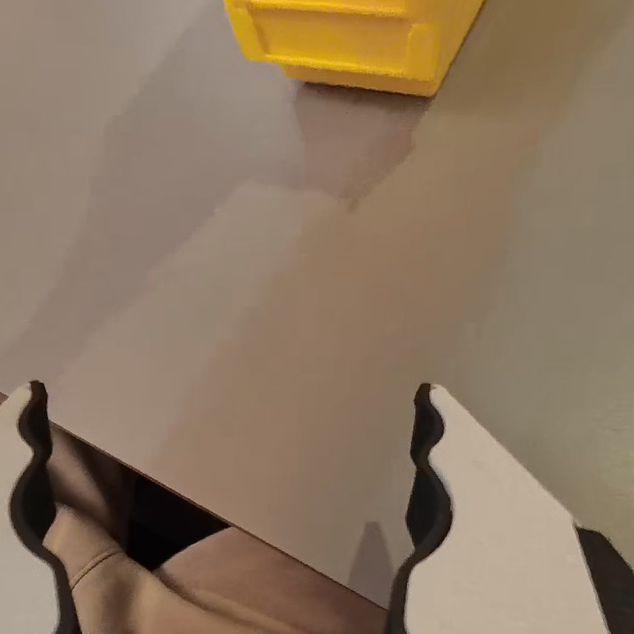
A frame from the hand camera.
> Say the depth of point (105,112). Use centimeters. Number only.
37.7
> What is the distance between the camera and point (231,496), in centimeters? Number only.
21.8
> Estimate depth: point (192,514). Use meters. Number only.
0.282
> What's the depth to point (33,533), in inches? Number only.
3.4
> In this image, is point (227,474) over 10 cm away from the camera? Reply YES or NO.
YES
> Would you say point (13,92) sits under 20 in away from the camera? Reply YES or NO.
YES
